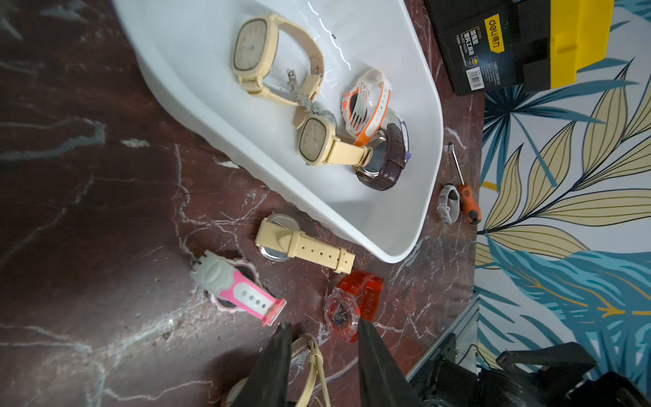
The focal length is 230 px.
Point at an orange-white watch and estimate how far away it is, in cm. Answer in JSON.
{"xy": [366, 102], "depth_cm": 21.1}
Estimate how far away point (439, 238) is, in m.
0.426
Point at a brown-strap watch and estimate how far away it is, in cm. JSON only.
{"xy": [386, 159], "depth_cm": 18.9}
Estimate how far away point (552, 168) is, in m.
0.526
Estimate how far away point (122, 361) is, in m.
0.124
